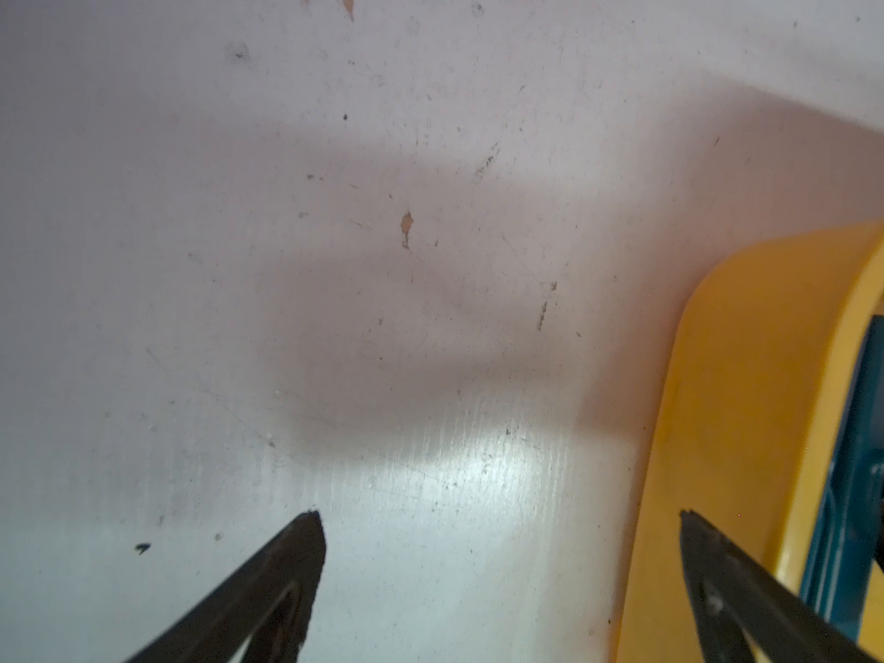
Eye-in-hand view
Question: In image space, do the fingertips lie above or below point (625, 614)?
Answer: above

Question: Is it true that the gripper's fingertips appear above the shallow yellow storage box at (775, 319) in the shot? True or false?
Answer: false

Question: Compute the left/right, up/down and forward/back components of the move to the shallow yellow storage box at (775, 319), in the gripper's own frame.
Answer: 7.3 cm to the right / 4.6 cm up / 2.5 cm forward

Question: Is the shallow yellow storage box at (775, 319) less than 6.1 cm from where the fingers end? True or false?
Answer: false

